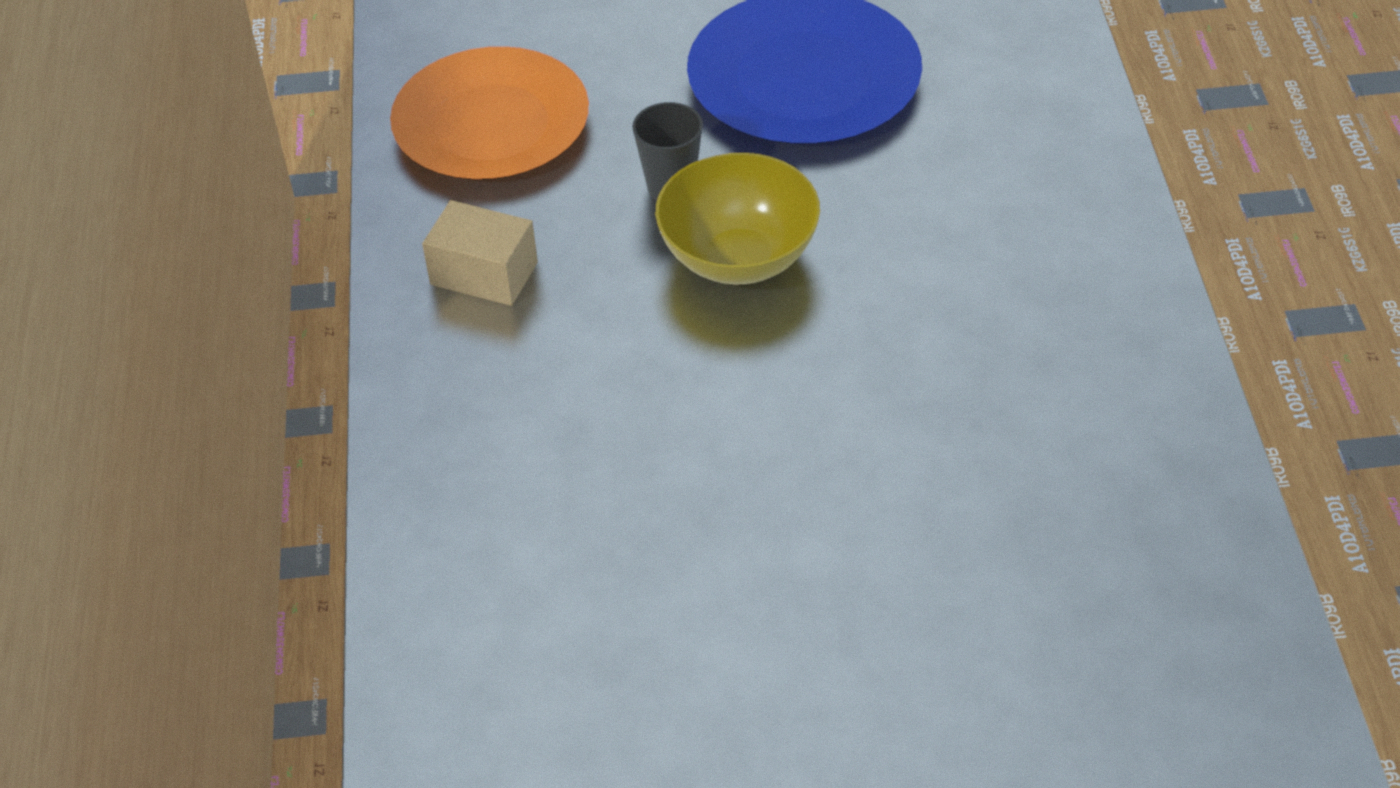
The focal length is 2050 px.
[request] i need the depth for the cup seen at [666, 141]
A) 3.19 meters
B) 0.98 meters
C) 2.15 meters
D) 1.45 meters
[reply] C)
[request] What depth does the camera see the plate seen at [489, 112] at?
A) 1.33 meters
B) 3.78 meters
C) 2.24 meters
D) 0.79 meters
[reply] C)
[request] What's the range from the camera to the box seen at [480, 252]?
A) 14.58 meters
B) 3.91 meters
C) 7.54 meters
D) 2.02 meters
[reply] D)
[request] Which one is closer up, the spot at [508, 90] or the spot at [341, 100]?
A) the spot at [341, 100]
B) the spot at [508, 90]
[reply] B)
